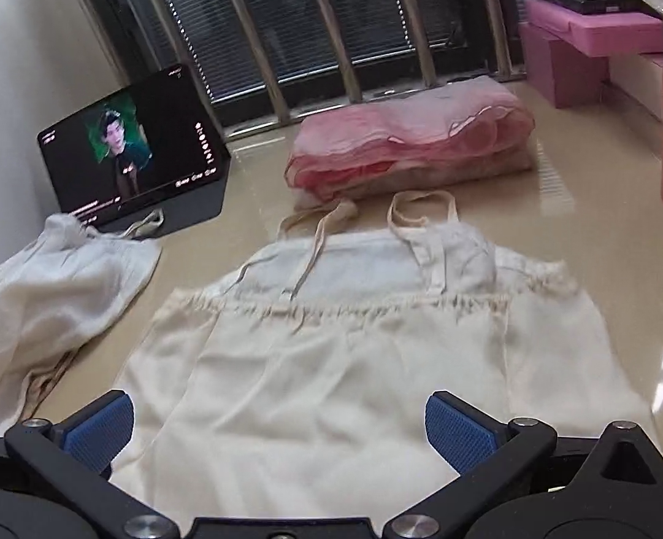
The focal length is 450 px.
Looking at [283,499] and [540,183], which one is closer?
[283,499]

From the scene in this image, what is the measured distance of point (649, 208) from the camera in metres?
0.350

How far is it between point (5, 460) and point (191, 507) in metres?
0.225

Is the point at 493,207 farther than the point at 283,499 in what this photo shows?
Yes

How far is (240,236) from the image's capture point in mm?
510

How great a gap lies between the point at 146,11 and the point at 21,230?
474mm

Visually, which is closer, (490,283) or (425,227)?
(490,283)

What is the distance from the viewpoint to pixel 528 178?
1.441 ft

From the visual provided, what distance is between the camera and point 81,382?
38.0 cm

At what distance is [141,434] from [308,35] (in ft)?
2.238

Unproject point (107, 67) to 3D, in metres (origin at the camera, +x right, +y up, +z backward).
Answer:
(-0.449, 0.423, -0.789)

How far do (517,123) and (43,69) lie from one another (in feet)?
2.629

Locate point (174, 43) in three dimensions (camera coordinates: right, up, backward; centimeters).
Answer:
(-25.8, 39.0, -67.7)

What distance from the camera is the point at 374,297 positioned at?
36.8 centimetres

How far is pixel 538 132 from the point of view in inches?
20.08

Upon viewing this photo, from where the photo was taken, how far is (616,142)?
44.8 cm

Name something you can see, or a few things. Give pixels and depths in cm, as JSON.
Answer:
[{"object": "crumpled white garment", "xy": [24, 313], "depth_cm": 37.2}, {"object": "tablet", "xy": [135, 141], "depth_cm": 63.3}]

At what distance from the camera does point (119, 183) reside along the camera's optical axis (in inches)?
25.57
